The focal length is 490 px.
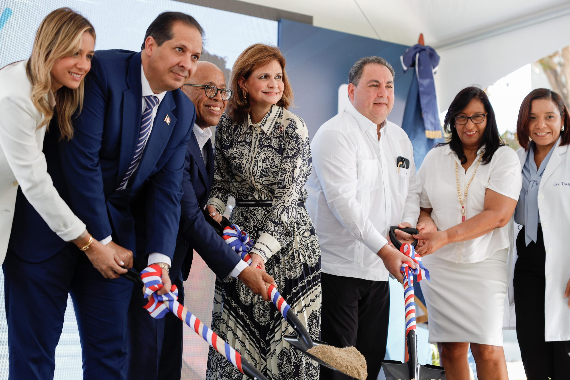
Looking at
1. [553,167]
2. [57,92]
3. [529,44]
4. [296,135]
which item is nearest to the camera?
[57,92]

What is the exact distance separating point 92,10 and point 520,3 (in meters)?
3.10

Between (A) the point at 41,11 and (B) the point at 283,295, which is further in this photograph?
(A) the point at 41,11

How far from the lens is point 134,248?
199 centimetres

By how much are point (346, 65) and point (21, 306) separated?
319 cm

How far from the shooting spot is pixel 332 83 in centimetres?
406

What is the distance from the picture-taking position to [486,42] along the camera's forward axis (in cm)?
404

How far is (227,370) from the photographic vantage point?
2266 mm

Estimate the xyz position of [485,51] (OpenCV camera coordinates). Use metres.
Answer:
(1.67, -1.15, 4.04)

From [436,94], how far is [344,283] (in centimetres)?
244

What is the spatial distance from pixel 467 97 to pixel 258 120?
1314mm

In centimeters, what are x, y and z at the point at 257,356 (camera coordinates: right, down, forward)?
(-13, 77, 224)

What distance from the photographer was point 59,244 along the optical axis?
5.68ft

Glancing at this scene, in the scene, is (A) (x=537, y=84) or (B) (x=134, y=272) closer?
(B) (x=134, y=272)

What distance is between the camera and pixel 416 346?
6.29 ft

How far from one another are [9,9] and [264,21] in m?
1.75

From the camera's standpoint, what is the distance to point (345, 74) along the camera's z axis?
162 inches

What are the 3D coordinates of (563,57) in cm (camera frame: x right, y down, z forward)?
(221, -105, 386)

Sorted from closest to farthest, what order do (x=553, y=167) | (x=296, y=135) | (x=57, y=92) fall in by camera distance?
(x=57, y=92), (x=296, y=135), (x=553, y=167)

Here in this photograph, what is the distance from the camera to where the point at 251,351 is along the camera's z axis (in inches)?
88.7

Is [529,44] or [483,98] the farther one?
[529,44]

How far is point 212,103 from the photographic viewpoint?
2.38 m

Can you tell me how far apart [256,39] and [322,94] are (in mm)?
705
